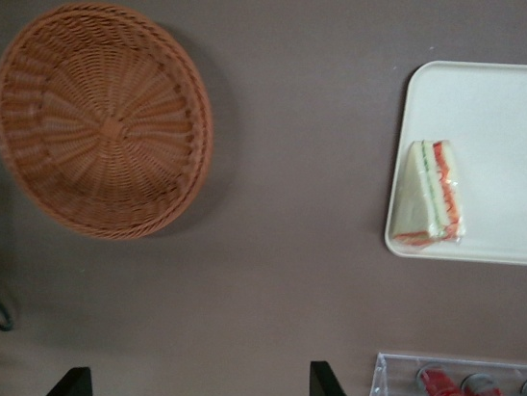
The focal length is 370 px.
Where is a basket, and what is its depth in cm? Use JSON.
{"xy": [102, 117], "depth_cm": 51.3}
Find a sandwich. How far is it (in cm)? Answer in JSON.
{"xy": [431, 194], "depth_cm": 46.5}
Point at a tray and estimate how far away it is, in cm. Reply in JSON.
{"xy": [503, 124], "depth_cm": 49.8}
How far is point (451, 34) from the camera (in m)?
0.472
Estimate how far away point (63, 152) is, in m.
0.534
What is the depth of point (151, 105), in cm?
50.3
